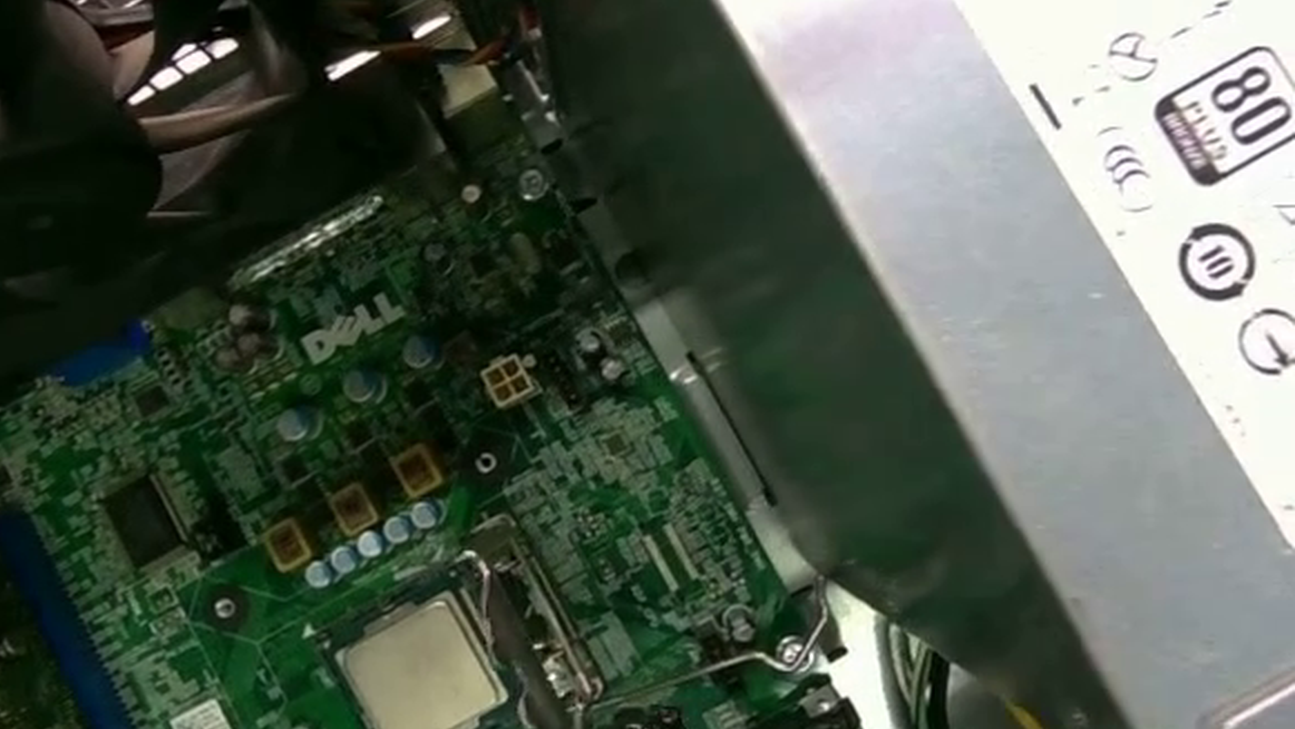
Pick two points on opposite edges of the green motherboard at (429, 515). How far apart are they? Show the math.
Actual span ≈ 15.9 cm
Edges: (121, 696), (668, 377)
Span in pixels = √((668 − 121)² + (696 − 377)²) = 633 px
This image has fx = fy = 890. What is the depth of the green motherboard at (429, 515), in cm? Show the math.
Distance = focal length × actual span / span in pixels = 890 × 15.9 / 633 = 22.4 cm
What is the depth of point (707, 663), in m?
0.215
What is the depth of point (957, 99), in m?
0.078
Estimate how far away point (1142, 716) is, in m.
0.075
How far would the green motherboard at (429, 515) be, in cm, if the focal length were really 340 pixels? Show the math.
Distance = focal length × actual span / span in pixels = 340 × 15.9 / 633 = 8.5 cm
